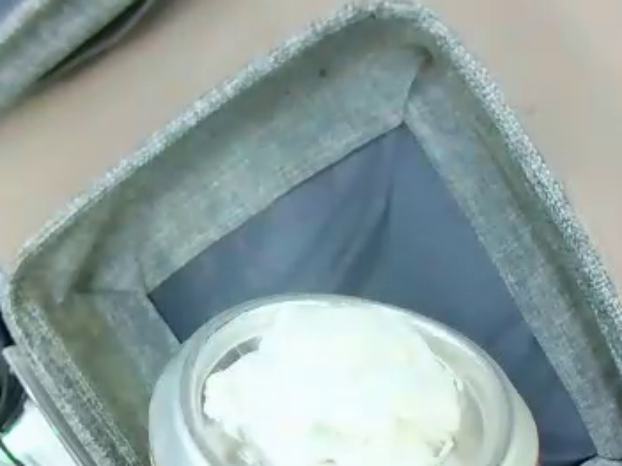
The surface at x=105, y=195 and the surface at x=123, y=211 are 0.025 m apart.
The surface at x=295, y=229 and the surface at x=117, y=20 are 0.136 m apart.
The surface at x=420, y=380 and the surface at x=378, y=362 are 0.007 m apart.
